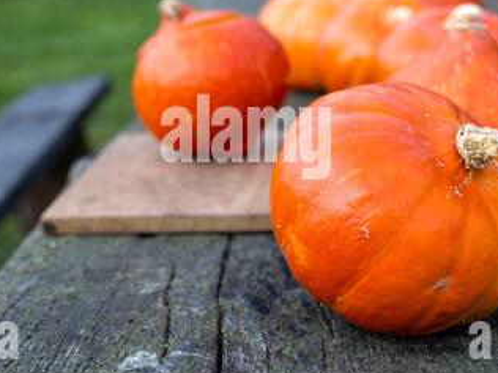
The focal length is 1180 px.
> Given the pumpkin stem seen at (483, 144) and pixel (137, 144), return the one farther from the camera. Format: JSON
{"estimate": "pixel (137, 144)"}
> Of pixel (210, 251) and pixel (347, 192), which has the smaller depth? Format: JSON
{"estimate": "pixel (347, 192)"}
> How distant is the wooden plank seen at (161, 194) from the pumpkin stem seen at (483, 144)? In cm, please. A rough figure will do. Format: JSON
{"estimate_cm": 33}
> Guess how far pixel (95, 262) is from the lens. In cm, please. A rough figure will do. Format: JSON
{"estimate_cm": 84}
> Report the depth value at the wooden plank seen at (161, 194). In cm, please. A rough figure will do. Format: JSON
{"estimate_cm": 93}
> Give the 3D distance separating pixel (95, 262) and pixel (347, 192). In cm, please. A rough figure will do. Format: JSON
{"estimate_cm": 23}
